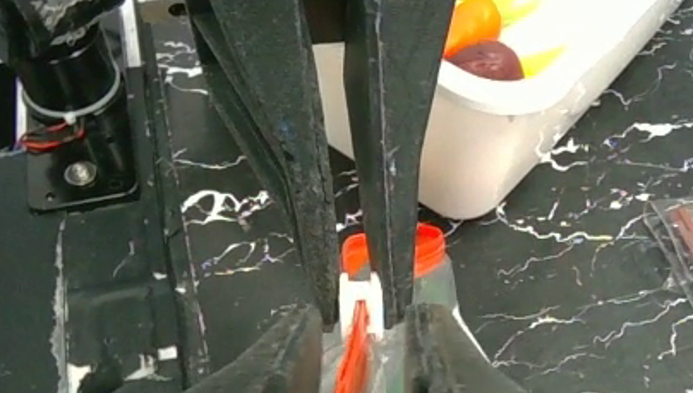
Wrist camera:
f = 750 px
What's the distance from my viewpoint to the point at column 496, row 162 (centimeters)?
The point at column 496, row 162 sits about 42.1 cm away.
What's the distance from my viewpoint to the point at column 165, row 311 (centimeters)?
The point at column 165, row 311 sits about 44.6 cm away.
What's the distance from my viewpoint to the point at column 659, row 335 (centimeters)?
The point at column 659, row 335 sits about 43.3 cm away.
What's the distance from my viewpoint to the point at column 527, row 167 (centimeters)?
The point at column 527, row 167 sits about 47.6 cm away.
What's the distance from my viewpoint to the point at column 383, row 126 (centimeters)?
The point at column 383, row 126 sits about 15.3 cm away.
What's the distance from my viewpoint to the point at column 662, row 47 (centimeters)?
The point at column 662, row 47 sits about 59.2 cm away.
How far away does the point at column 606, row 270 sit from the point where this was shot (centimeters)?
About 46.1 cm.
